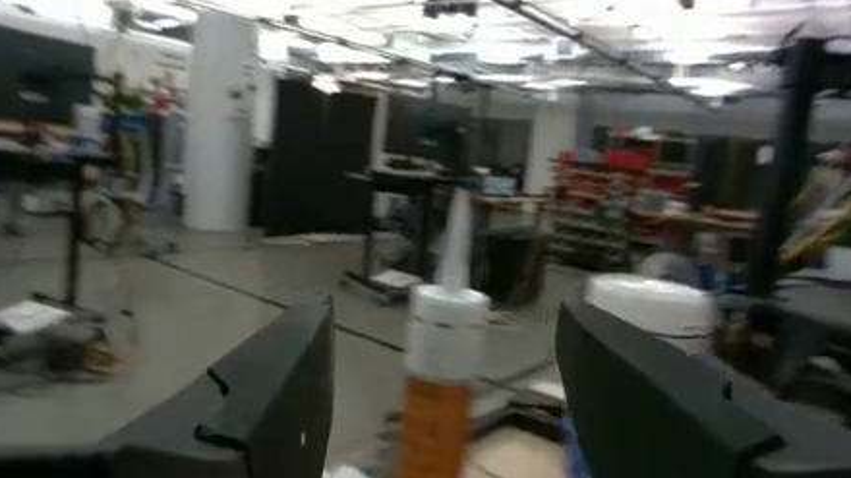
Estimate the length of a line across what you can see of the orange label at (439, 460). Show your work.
Physical size ≈ 4.3 cm
Opposite edges: (399, 454), (462, 464)
Apparent size = sqrt((462 - 399)^2 + (464 - 454)^2) = 64 px
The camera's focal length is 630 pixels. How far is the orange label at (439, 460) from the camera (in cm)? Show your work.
Depth = focal length * physical size / apparent size = 630 * 4.3 / 64 = 42.3 cm
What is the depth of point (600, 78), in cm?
586.8
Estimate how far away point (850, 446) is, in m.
0.061
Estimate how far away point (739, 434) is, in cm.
6.2
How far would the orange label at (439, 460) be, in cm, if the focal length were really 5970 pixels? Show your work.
Depth = focal length * physical size / apparent size = 5970 * 4.3 / 64 = 401.1 cm
